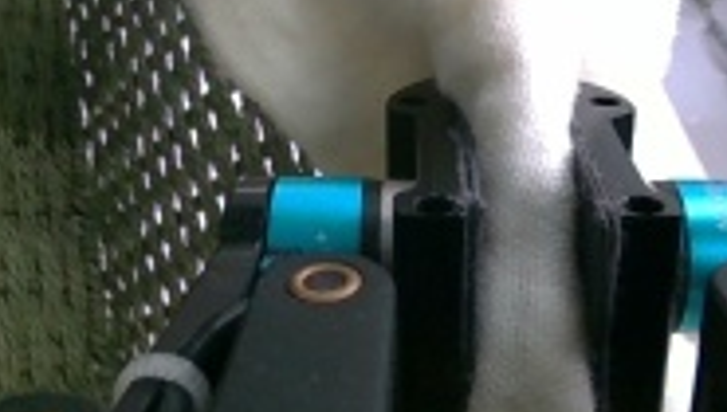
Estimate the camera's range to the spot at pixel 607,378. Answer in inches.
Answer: About 3.3 inches
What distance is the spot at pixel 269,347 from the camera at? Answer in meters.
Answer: About 0.065 meters
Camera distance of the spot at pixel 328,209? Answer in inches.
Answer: About 3.3 inches
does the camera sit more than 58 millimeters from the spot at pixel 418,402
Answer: Yes
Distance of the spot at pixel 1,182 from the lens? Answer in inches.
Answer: About 11.1 inches
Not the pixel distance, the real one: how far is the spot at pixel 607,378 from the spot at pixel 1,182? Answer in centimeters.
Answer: About 24.4 centimeters
